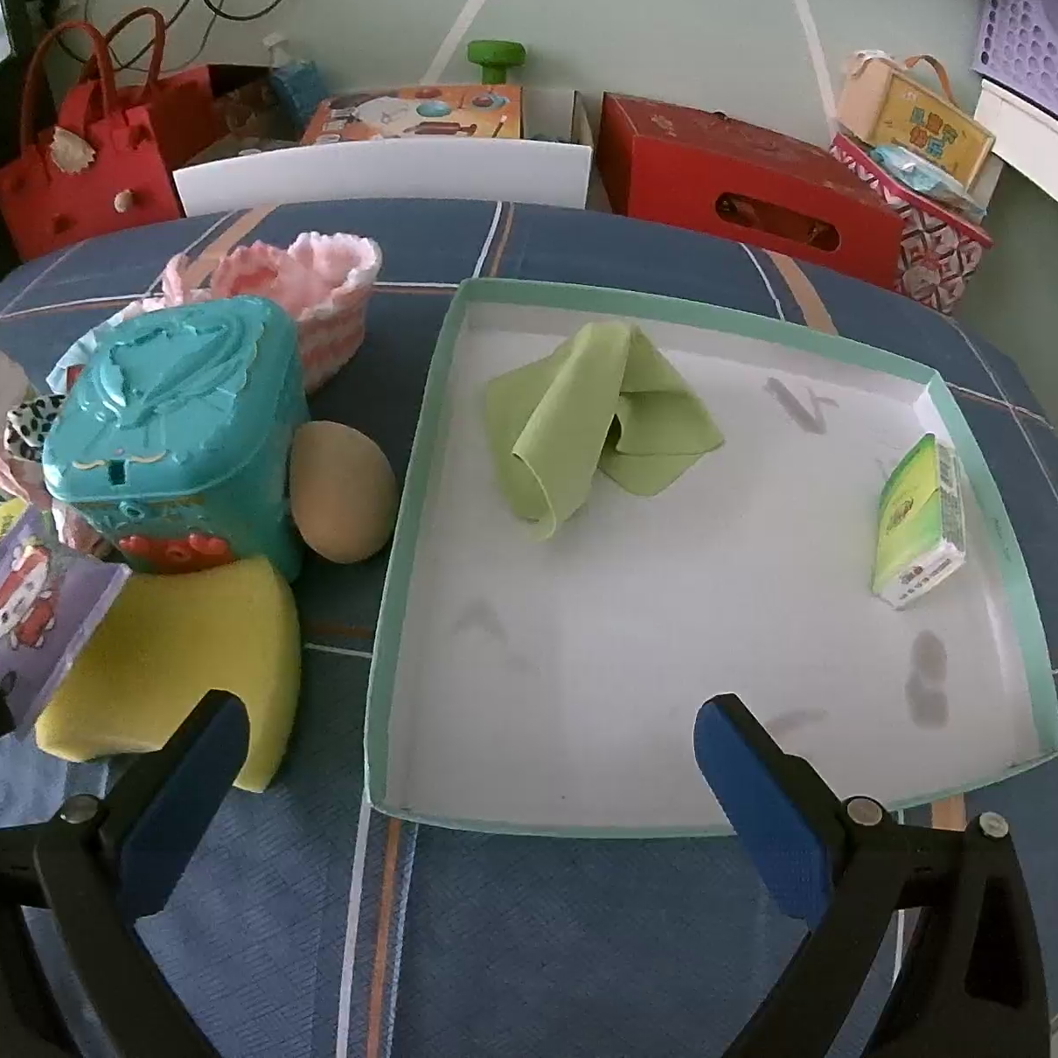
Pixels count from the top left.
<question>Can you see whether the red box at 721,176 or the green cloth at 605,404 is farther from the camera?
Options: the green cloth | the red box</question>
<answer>the red box</answer>
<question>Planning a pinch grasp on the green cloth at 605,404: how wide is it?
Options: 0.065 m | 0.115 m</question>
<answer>0.065 m</answer>
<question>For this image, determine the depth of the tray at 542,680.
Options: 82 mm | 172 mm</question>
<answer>172 mm</answer>
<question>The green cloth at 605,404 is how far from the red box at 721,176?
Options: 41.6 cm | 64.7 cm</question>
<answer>41.6 cm</answer>
